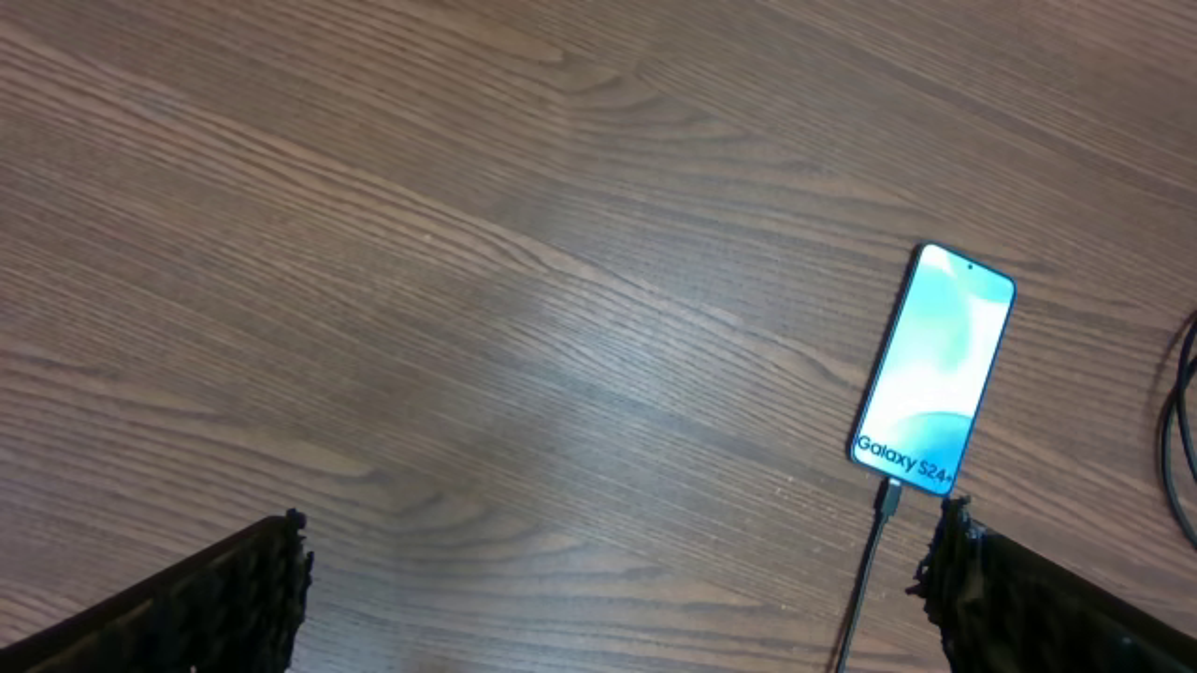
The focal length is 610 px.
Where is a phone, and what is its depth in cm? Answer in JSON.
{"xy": [911, 432], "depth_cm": 39.4}
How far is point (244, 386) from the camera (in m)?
0.348
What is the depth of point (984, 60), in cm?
43.2
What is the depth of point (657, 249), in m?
0.387
